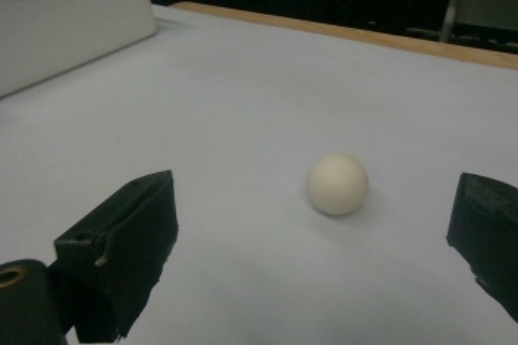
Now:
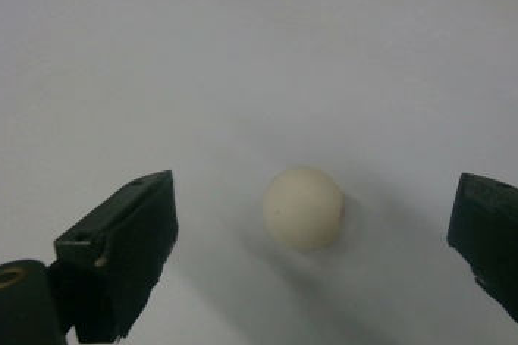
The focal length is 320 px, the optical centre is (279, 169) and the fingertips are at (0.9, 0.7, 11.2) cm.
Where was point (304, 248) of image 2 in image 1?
[335, 213]
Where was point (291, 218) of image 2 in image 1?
[332, 182]
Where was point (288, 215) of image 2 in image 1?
[330, 179]
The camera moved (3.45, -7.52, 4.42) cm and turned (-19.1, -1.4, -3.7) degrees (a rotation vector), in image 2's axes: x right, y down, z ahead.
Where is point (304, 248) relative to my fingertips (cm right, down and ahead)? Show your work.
In image 1: (335, 213)
Lens distortion: small
With the camera's turn undone = (335, 213) rotated by (19.1, 1.4, 3.7) degrees = (344, 109)
Disparity in y = 109 - 248 = -139 px
Pixels from centre = 109 - 169 = -60 px
Depth = (focal length * move down - pixels from centre * move ahead) / disparity = (320 * (-7.52) - (-60) * 4.42) / (-139) = (-2406.4 - (-265.2)) / (-139) = -2141.2 / (-139) = 15.4 cm
Right of the camera = (x - centre x) * depth / focal length = (304 - 279) * 15.4 / 320 = 1.2 cm
Down from the camera = (y - centre y) * depth / focal length = (248 - 169) * 15.4 / 320 = 3.8 cm
From the fingertips = (right, down, depth) - fingertips = (1.2, 3.8, 15.4) - (0.9, 0.7, 11.2) = (0.3, 3.1, 4.2) cm
If I closed now, would that point be between the fingertips? no
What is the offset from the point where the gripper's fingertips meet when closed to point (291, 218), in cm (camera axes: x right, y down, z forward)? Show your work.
In image 1: (332, 182)
Lens distortion: small
With the camera's turn undone = (332, 182) rotated by (19.1, 1.4, 3.7) degrees = (345, 76)
Disparity in y = 76 - 218 = -142 px
Pixels from centre = 76 - 169 = -93 px
Depth = (focal length * move down - pixels from centre * move ahead) / disparity = (320 * (-7.52) - (-93) * 4.42) / (-142) = (-2406.4 - (-411.06)) / (-142) = -1995.34 / (-142) = 14.1 cm
Right of the camera = (x - centre x) * depth / focal length = (291 - 279) * 14.1 / 320 = 0.5 cm
Down from the camera = (y - centre y) * depth / focal length = (218 - 169) * 14.1 / 320 = 2.2 cm
From the fingertips = (right, down, depth) - fingertips = (0.5, 2.2, 14.1) - (0.9, 0.7, 11.2) = (-0.4, 1.5, 2.9) cm
If I closed now, would that point be between the fingertips? no
